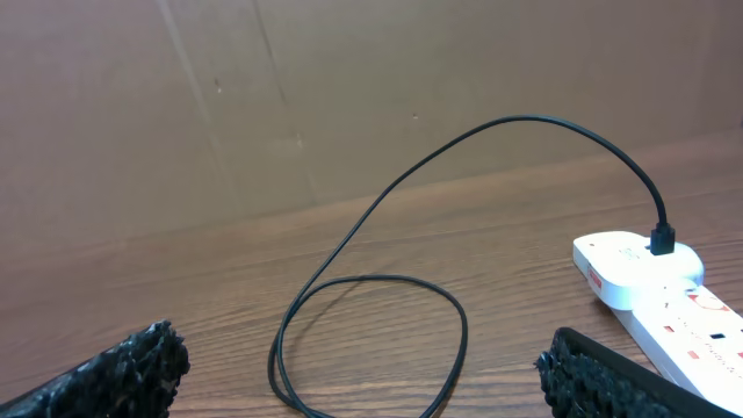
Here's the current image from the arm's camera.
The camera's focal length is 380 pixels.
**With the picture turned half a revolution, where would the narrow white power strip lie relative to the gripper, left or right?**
left

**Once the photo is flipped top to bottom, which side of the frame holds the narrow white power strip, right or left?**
right

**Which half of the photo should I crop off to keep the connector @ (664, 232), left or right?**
left

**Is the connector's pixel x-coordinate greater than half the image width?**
yes

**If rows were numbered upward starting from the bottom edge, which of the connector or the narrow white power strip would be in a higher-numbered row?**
the connector

